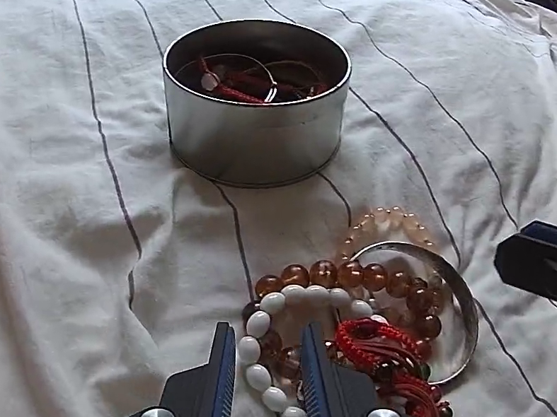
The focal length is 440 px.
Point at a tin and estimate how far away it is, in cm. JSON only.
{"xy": [259, 107], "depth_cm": 18.5}
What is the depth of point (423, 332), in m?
0.174
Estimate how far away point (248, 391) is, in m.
0.148
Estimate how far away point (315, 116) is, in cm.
19.7
